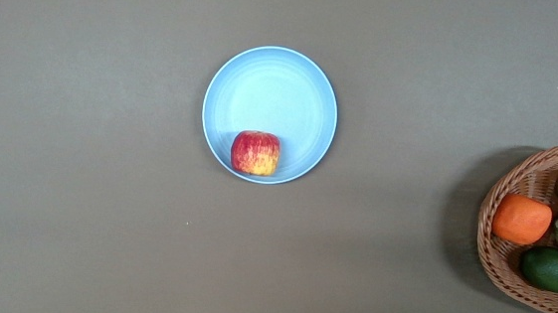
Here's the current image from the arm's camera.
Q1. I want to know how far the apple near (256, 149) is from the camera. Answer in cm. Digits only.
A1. 54

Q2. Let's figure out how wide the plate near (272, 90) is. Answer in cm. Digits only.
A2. 20

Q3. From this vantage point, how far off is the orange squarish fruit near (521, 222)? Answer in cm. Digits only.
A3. 54

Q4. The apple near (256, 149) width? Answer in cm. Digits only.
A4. 7

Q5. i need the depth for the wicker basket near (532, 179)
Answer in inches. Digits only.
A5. 23

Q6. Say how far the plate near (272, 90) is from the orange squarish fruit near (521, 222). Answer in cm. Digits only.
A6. 40

